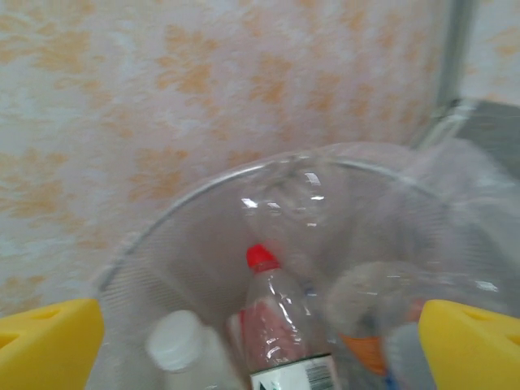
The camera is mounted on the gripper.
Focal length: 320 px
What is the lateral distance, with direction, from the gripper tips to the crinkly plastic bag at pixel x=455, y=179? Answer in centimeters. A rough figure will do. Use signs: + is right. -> +11
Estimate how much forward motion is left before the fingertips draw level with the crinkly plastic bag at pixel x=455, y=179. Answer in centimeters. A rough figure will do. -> 10
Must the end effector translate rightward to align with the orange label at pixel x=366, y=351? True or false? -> True.
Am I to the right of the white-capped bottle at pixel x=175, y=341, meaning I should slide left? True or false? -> True.
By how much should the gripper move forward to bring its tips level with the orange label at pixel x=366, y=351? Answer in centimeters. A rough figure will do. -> 9
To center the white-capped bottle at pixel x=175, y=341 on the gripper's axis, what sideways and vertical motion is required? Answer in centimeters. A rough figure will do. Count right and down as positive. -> [-6, +12]
